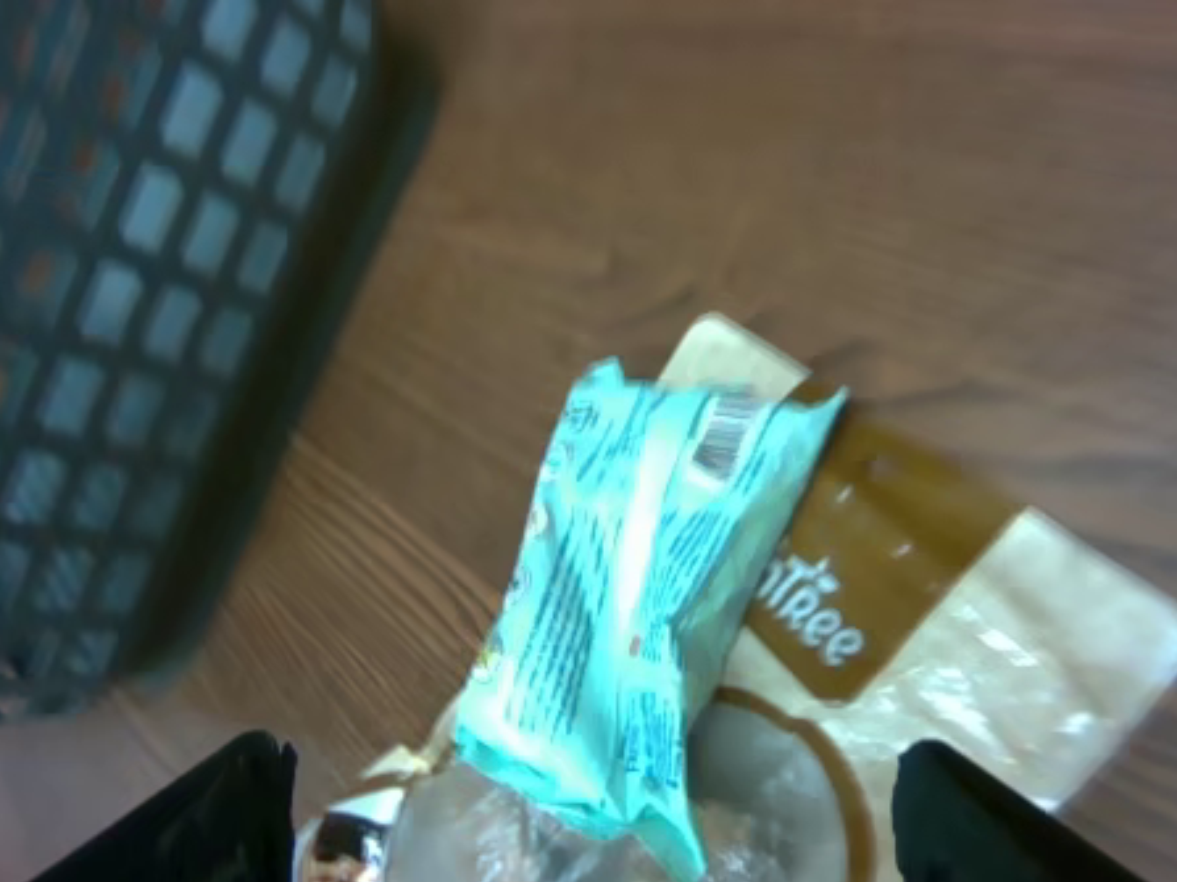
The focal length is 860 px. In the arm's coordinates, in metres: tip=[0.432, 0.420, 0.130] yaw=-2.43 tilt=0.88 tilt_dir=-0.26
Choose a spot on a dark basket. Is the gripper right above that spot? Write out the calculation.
Dark basket: at (93, 169)
Spot straight below the gripper: (936, 739)
Gap right in the image ≈ -0.223 m
Gap up in the image ≈ 0.174 m
Image right, in the arm's axes = (cos(yaw), sin(yaw)) = (cos(-2.43), sin(-2.43)) = (-0.757, -0.653)
Image up, in the arm's axes = (-sin(yaw), cos(yaw)) = (0.653, -0.757)
Move = gap right * image right + gap up * image up = -0.223 * (-0.757, -0.653) + 0.174 * (0.653, -0.757) = (0.282, 0.014) m
Goal = tip + move = (0.432, 0.420) + (0.282, 0.014) = (0.714, 0.434) m
Length of the move = sqrt(0.282^2 + 0.014^2) = 0.282 m
Lined up (within 0.02 m)? 0.282 >= 0.02, so no
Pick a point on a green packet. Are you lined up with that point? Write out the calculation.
Green packet: at (672, 475)
Spot straight below the gripper: (936, 739)
Gap right in the image ≈ -0.049 m
Gap up in the image ≈ 0.064 m
Image right, in the arm's axes = (cos(yaw), sin(yaw)) = (cos(-2.43), sin(-2.43)) = (-0.757, -0.653)
Image up, in the arm's axes = (-sin(yaw), cos(yaw)) = (0.653, -0.757)
Move = gap right * image right + gap up * image up = -0.049 * (-0.757, -0.653) + 0.064 * (0.653, -0.757) = (0.079, -0.016) m
Goal = tip + move = (0.432, 0.420) + (0.079, -0.016) = (0.511, 0.404) m
Length of the move = sqrt(0.079^2 + (-0.016)^2) = 0.081 m
Lined up (within 0.02 m)? 0.081 >= 0.02, so no
